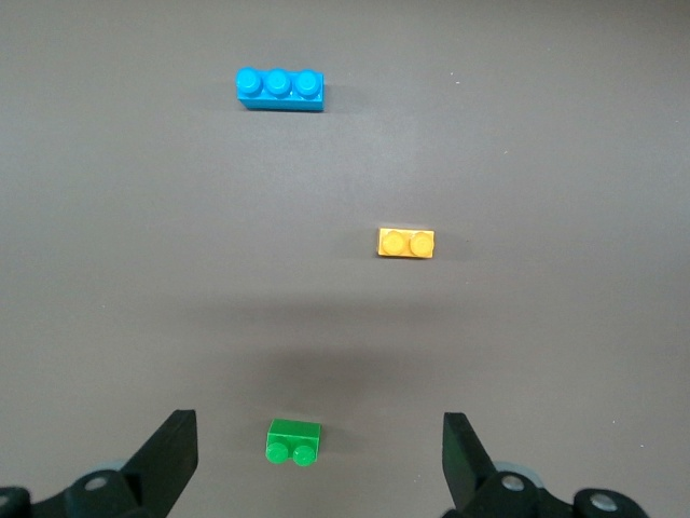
Operator: To line the yellow block @ <396, 242> up vertically with the blue brick @ <276, 89> in the picture, must the yellow block @ <396, 242> slide to the right?
Robot: no
Operator: Trading the positions of the blue brick @ <276, 89> and the yellow block @ <396, 242>, which of them, the blue brick @ <276, 89> or the yellow block @ <396, 242>, moves to the left?
Robot: the yellow block
